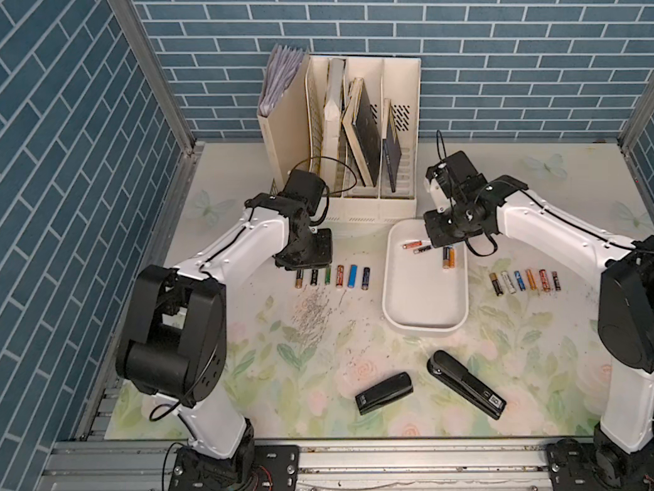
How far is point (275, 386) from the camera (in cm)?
84.2
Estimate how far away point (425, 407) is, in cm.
82.2
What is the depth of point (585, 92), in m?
1.155
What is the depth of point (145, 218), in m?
1.073
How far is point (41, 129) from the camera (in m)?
0.739
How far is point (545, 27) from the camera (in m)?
1.017
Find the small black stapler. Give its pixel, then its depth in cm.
(399, 386), 80.0 cm
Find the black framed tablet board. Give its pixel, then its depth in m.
(361, 132), 0.993 m
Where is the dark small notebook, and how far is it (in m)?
(392, 153), 1.198 m
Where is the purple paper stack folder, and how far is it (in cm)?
(287, 61), 96.7 cm
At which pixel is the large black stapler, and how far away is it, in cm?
(440, 365), 81.0 cm
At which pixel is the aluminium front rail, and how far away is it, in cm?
(69, 472), 75.9 cm
